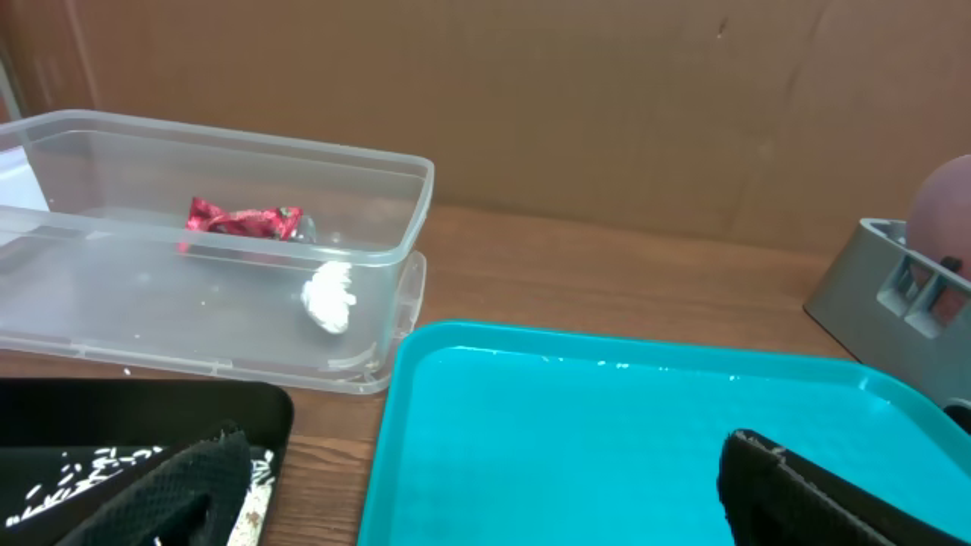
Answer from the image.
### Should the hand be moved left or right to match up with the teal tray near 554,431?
right

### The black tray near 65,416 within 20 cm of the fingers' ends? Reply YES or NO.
NO

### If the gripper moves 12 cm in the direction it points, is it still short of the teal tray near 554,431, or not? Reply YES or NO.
YES

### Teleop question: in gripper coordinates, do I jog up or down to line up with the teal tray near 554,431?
down

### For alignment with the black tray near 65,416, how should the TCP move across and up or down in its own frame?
left 21.8 cm, then down 10.5 cm

